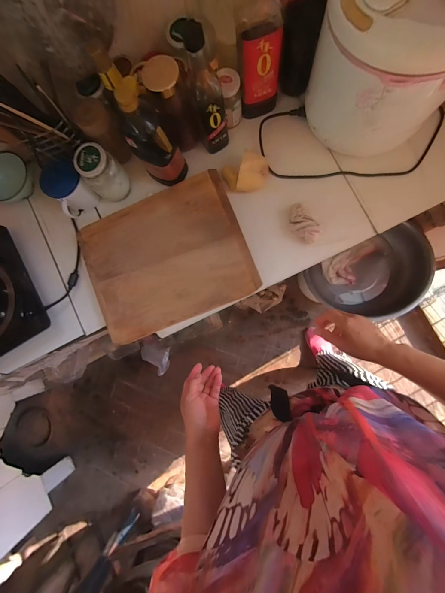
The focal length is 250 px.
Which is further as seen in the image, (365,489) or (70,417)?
(70,417)

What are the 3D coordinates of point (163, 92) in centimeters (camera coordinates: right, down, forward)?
(-11.5, -39.9, 48.1)

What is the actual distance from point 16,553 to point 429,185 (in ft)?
8.64

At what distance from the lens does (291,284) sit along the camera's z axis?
4.360 ft

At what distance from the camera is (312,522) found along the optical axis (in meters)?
0.21

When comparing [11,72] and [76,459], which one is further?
[76,459]

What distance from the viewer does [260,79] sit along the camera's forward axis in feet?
1.74

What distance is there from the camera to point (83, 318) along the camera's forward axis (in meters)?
0.64

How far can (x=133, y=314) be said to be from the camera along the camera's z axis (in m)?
0.59

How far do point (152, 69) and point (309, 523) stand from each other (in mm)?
699

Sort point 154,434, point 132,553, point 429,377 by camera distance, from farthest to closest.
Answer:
point 154,434, point 132,553, point 429,377

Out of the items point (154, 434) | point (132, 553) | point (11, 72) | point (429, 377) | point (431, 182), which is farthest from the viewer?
point (154, 434)

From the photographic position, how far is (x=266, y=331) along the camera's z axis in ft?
4.38

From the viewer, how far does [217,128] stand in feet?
1.82

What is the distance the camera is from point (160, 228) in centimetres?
58.0

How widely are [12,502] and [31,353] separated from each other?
3.102 ft

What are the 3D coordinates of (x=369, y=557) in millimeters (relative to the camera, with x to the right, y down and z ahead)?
(100, 178, 168)

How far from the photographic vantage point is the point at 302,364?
50.30 inches

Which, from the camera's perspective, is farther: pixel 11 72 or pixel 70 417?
pixel 70 417

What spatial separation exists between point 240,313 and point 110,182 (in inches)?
36.19

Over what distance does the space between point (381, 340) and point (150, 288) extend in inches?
18.48

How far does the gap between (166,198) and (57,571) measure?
79.74 inches

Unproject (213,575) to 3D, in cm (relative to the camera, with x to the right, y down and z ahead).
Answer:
(-0.7, 23.4, 20.7)
